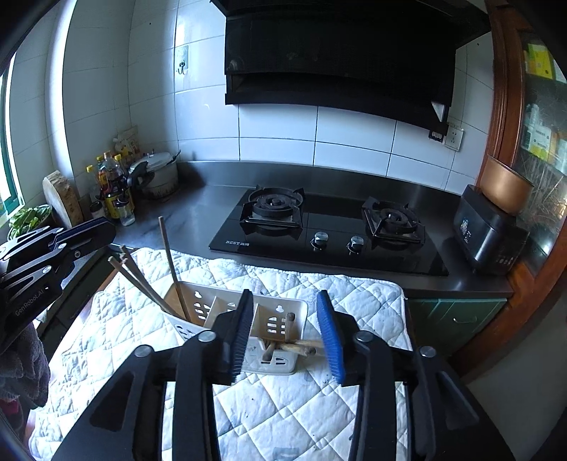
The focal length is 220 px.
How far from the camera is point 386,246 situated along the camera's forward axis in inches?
25.39

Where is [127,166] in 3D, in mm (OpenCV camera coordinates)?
(-749, -363, 810)

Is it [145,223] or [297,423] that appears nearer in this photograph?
[297,423]

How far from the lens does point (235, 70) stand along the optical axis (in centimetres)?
61.4

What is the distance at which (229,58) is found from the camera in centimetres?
58.3

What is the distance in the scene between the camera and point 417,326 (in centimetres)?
58.6

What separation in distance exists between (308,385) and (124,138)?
1254mm

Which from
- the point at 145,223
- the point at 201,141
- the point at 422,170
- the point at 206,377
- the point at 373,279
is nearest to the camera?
the point at 206,377

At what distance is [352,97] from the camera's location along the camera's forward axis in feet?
2.101

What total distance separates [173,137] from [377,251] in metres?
1.029

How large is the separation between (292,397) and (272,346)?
12.5 centimetres

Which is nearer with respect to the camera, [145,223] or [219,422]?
[219,422]

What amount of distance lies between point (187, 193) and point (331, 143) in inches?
26.29

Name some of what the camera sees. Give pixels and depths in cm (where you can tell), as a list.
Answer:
- white quilted mat [283,407]: 27.1 cm
- white slotted plastic utensil caddy [228,305]

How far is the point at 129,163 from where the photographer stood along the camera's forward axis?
0.836 m

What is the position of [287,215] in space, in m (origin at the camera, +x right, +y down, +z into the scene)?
(0.015, -0.086, 0.720)

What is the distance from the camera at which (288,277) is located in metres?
0.499

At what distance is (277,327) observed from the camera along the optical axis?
314 mm
